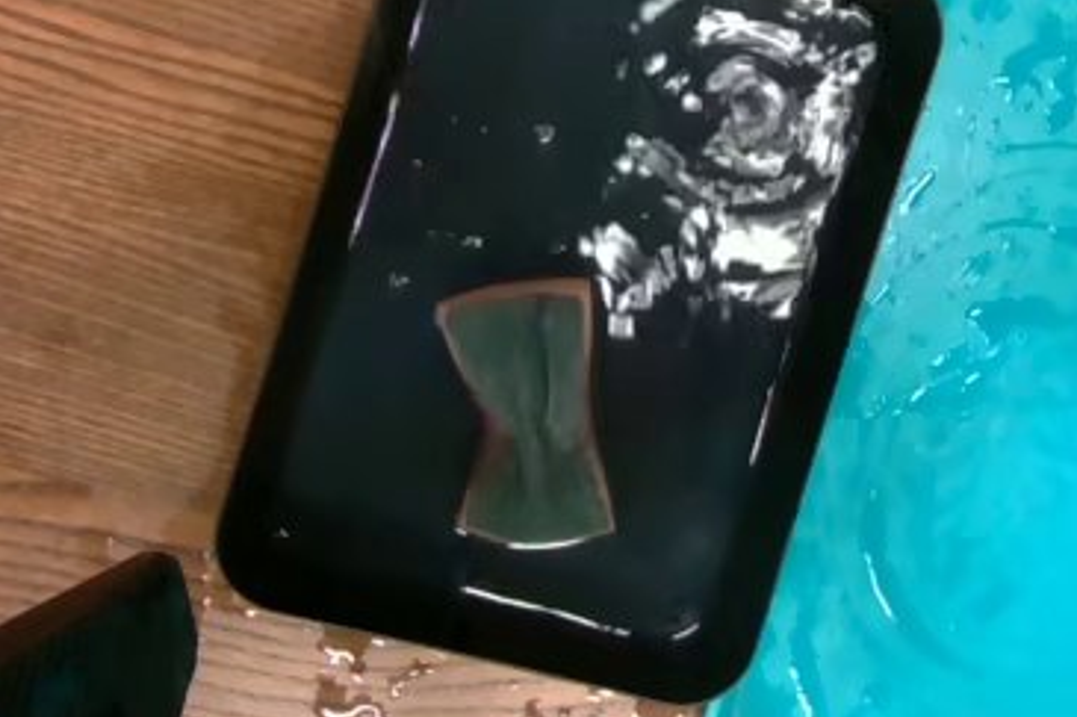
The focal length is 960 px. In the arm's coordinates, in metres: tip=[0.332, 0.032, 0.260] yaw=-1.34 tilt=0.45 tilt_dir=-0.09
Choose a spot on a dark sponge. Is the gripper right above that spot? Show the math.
Dark sponge: at (529, 417)
Going straight down, the gripper lands at: (548, 345)
Gap right in the picture: about -0.006 m
Gap up in the picture: about -0.025 m
Picture right, in the arm's axes = (cos(yaw), sin(yaw)) = (cos(-1.34), sin(-1.34)) = (0.229, -0.973)
Picture up, in the arm's axes = (-sin(yaw), cos(yaw)) = (0.973, 0.229)
Move = gap right * picture right + gap up * picture up = -0.006 * (0.229, -0.973) + (-0.025) * (0.973, 0.229) = (-0.026, 0.000) m
Goal = tip + move = (0.332, 0.032) + (-0.026, 0.000) = (0.306, 0.032) m
Length of the move = sqrt((-0.026)^2 + 0.000^2) = 0.026 m
Lined up (within 0.02 m)? 0.026 >= 0.02, so no
